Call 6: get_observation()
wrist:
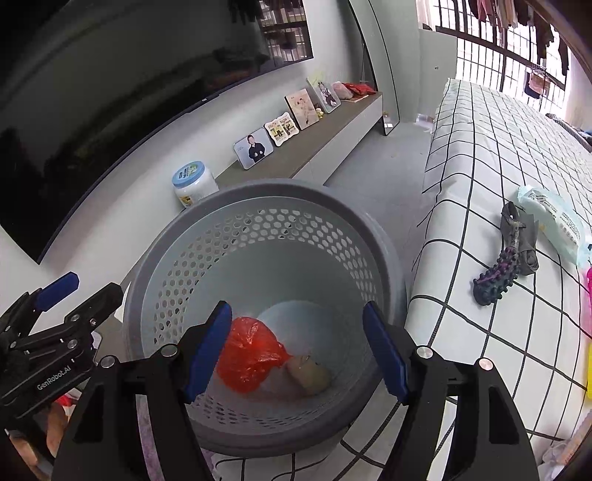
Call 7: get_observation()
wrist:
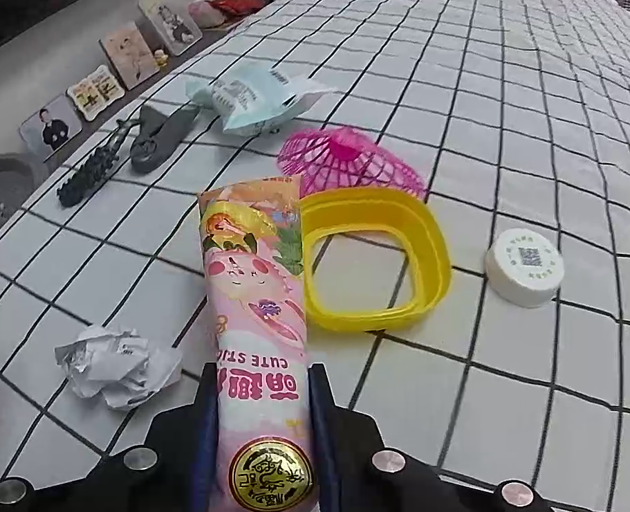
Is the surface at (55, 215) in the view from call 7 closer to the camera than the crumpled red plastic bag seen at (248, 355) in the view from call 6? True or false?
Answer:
true
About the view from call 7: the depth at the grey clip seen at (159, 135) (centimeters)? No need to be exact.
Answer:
approximately 26 cm
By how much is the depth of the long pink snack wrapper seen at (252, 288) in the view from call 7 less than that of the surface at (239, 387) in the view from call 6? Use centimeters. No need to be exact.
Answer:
13 cm
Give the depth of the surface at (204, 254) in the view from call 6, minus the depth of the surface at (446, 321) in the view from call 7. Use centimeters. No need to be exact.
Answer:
10 cm
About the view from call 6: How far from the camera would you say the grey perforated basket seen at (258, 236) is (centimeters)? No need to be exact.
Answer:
approximately 30 cm
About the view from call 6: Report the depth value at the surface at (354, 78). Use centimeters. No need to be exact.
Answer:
approximately 144 cm
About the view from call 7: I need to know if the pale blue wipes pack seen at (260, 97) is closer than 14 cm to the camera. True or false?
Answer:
false
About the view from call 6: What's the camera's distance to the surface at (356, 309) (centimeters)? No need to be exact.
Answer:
approximately 27 cm
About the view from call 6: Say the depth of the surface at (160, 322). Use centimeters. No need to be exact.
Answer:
approximately 22 cm
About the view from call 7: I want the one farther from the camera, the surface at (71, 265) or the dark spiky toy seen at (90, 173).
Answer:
the dark spiky toy seen at (90, 173)
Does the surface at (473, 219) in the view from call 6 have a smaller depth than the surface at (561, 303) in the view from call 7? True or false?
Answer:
true
